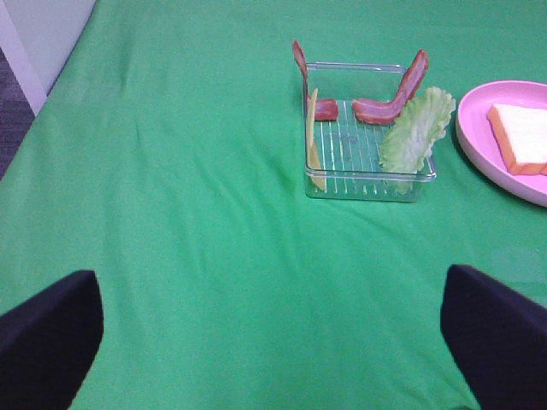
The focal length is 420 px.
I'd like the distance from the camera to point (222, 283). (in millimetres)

392 millimetres

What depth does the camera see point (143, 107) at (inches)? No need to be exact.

22 inches

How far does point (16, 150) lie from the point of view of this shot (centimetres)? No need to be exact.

52 centimetres

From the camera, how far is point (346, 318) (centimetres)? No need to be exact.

38 centimetres

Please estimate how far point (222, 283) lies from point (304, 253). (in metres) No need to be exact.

0.08 metres

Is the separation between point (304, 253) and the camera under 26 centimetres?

Nope

